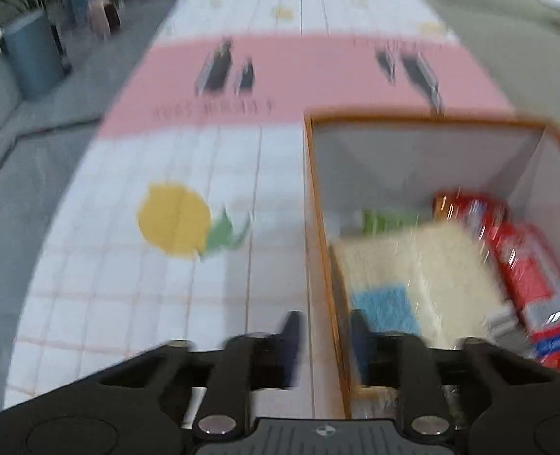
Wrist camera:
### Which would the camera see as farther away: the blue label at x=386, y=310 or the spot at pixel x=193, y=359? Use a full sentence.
When the blue label at x=386, y=310 and the spot at pixel x=193, y=359 are compared by camera distance, the farther is the blue label at x=386, y=310.

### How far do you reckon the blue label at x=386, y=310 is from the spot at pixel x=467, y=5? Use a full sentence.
From the blue label at x=386, y=310 to the spot at pixel x=467, y=5 it is 93.6cm.

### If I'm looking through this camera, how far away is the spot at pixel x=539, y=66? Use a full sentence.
Relative to the camera, the spot at pixel x=539, y=66 sits at a depth of 51.3cm.

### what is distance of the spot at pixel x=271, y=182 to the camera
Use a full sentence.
The distance from the camera to the spot at pixel x=271, y=182 is 35.1cm.

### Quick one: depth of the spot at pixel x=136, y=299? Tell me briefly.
The depth of the spot at pixel x=136, y=299 is 27.9cm.

